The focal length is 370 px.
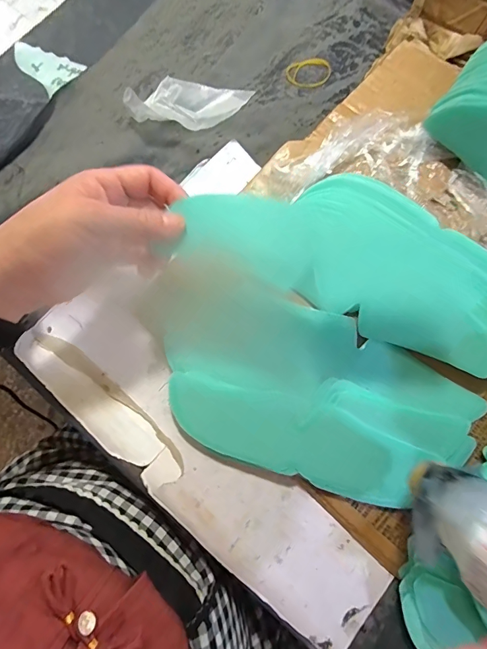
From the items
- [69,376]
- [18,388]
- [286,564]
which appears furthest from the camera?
[18,388]

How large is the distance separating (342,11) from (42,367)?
1.629 feet

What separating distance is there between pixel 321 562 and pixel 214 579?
0.345 ft

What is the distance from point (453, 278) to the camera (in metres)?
0.32

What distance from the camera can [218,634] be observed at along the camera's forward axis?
0.33 m

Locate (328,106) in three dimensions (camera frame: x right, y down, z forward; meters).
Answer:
(0.090, -0.231, 0.394)

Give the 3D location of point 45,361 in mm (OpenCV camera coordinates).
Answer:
(-185, 34, 348)

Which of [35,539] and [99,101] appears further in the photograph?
[99,101]

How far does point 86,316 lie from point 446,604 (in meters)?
0.38

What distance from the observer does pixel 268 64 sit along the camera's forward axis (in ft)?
1.32

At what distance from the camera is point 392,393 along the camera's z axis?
1.068 ft

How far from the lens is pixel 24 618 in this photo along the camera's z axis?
20.2cm

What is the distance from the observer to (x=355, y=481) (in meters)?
0.31

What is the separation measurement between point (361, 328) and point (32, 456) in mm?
389

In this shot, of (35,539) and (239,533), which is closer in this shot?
(35,539)

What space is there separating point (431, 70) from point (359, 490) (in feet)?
1.39

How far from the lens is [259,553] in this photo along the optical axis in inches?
12.32

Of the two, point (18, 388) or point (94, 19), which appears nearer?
point (94, 19)

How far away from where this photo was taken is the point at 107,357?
0.35 meters

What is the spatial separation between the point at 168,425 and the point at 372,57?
0.44m

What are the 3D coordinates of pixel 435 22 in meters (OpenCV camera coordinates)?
(0.201, -0.317, 0.390)

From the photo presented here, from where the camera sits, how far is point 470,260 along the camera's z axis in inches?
12.82

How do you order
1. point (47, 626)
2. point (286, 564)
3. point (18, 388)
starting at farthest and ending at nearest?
1. point (18, 388)
2. point (286, 564)
3. point (47, 626)
